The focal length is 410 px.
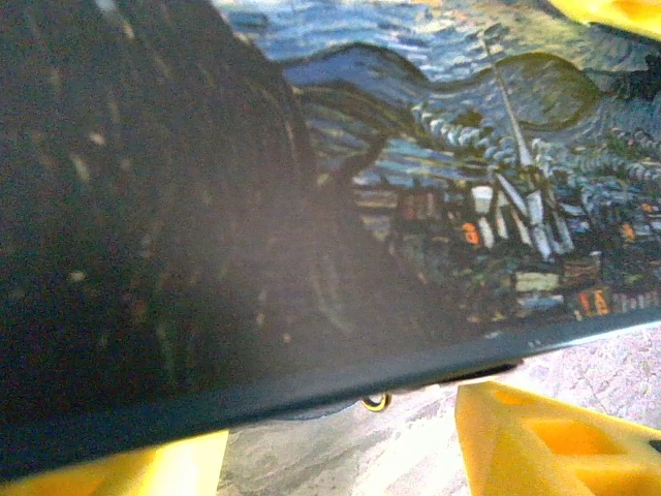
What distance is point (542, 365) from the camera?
15.6cm

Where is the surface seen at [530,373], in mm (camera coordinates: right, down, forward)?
(73, 47, 152)

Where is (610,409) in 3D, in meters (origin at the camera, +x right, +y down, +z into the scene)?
(0.115, 0.067, 0.167)

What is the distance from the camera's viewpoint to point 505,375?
146mm

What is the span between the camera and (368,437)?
0.378ft

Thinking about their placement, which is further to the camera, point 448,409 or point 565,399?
point 565,399

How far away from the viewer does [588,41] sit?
0.071 m

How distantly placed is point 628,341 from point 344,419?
15.2cm

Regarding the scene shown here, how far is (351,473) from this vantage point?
0.110 m

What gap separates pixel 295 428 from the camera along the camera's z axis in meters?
0.107

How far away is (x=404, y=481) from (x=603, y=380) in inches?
4.26

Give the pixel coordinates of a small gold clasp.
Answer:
(373, 404)

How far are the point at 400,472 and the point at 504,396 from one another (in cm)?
5.3

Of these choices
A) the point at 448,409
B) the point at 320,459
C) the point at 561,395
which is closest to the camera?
the point at 320,459

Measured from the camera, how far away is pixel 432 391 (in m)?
0.130

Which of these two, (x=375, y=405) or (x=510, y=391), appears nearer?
(x=510, y=391)

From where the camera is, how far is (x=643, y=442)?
0.062 m
